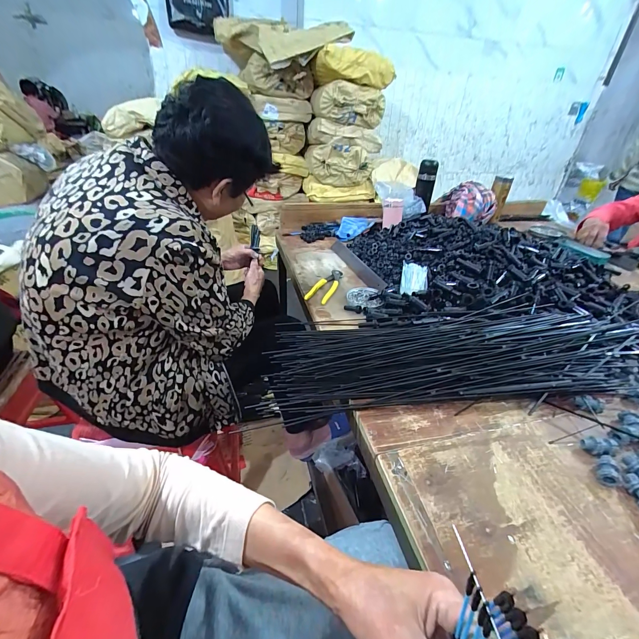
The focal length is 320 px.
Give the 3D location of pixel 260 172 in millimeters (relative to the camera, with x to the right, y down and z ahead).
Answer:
(-113, -281, 614)

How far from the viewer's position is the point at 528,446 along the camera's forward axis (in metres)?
0.435

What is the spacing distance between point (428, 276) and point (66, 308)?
2.404 feet

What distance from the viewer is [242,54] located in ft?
6.662

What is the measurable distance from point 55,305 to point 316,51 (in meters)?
1.938

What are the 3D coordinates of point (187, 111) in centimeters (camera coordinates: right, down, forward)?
(-21.8, -34.3, 53.0)

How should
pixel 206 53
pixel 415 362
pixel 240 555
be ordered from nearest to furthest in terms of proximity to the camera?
1. pixel 240 555
2. pixel 415 362
3. pixel 206 53

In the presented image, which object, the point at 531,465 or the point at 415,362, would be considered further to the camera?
the point at 415,362

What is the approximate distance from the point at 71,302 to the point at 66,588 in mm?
495

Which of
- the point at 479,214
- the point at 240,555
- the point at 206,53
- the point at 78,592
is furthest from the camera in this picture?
the point at 206,53

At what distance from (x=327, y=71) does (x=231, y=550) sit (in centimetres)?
216.7

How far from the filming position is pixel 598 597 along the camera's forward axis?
0.988 ft

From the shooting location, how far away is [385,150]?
2475 mm

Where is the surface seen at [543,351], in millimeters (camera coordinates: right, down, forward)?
(358, 52, 513)

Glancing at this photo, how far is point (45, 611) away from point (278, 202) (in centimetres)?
220.6

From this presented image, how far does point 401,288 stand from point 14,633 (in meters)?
0.713

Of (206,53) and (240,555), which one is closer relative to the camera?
(240,555)

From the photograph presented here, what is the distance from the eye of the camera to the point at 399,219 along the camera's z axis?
3.475 feet

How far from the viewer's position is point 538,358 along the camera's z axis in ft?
1.664

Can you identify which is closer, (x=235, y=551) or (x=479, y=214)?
(x=235, y=551)

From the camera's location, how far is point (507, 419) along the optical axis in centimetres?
47.2

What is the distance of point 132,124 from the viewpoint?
1644 mm

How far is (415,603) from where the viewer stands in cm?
21.9
